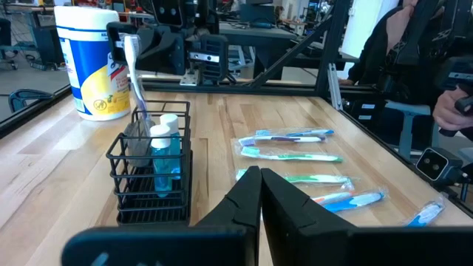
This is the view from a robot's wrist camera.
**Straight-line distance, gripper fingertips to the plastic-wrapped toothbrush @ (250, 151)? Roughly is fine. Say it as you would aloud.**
Three hundred ten millimetres.

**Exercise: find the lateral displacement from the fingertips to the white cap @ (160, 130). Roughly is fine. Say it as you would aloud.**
Left: ninety-eight millimetres.

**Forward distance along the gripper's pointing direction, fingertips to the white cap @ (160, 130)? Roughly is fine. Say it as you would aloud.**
One hundred fifty-five millimetres.

